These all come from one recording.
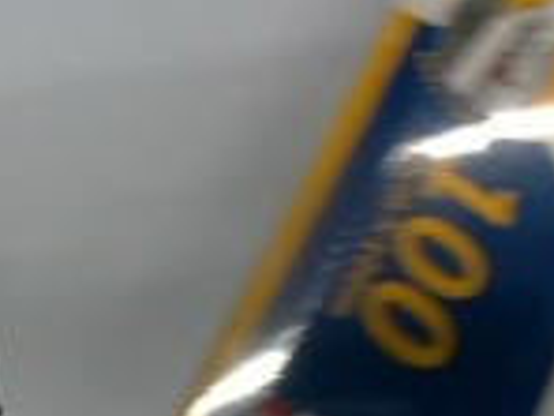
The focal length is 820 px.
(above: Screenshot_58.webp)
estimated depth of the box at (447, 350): 133 mm.
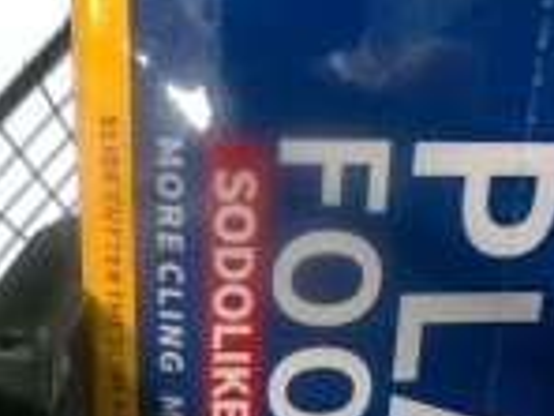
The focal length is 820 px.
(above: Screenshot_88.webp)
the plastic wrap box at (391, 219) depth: 67 mm.
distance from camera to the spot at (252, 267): 67 mm.
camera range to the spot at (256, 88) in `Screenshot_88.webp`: 64 mm.
